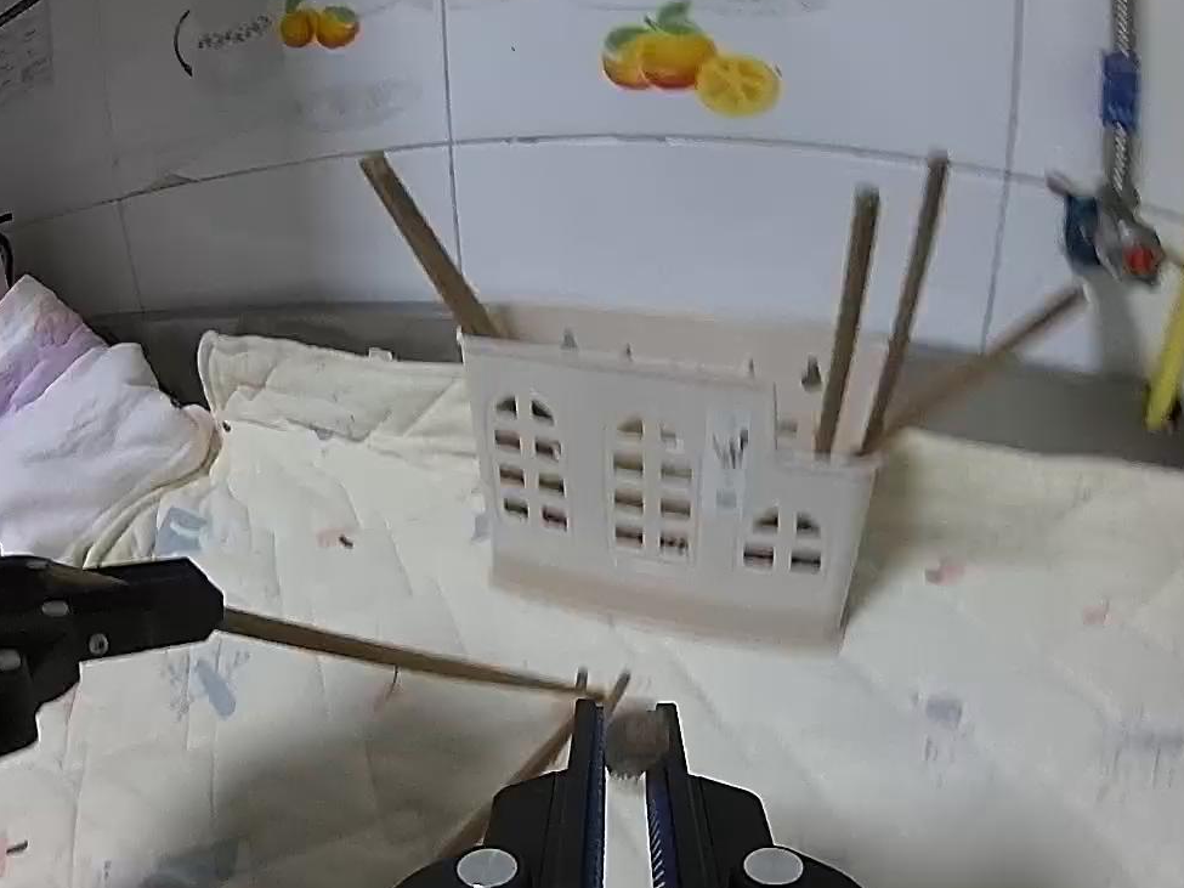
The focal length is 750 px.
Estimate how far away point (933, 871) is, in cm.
25.6
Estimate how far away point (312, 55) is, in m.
0.39
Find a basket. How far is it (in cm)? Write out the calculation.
Position in the image: (653, 481)
Edges: (480, 460), (870, 490)
Apparent span = √((870 − 480)² + (490 − 460)²) = 391 px
Actual span ≈ 18.6 cm
Distance from the camera = focal length × actual span ÷ apparent span = 750 × 18.6 ÷ 391 = 35.7 cm
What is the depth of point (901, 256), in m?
0.39
